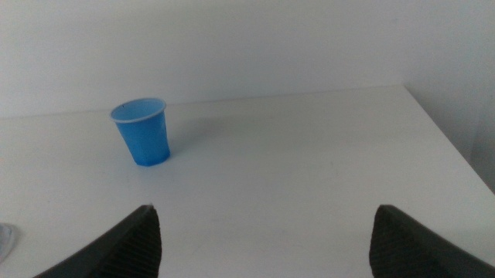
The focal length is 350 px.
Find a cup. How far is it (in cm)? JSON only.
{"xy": [143, 133], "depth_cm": 44.2}
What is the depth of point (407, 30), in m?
0.57
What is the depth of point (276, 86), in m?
0.63
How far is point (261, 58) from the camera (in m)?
0.61
